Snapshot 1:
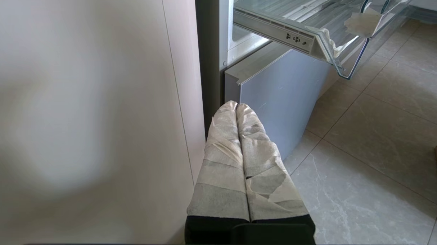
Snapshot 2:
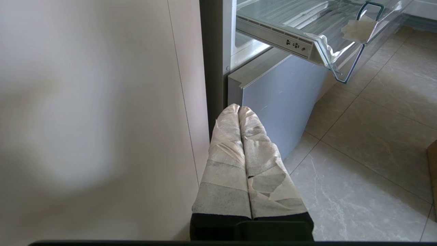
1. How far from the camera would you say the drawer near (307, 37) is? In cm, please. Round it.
42 cm
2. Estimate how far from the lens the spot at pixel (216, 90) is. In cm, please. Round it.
57 cm
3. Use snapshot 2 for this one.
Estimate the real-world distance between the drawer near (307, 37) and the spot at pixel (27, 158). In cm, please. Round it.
50 cm
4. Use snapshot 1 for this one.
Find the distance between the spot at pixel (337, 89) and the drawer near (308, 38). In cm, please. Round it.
143 cm
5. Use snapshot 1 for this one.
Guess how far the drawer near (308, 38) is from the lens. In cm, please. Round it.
43 cm
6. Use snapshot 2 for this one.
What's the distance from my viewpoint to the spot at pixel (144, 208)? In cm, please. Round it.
62 cm
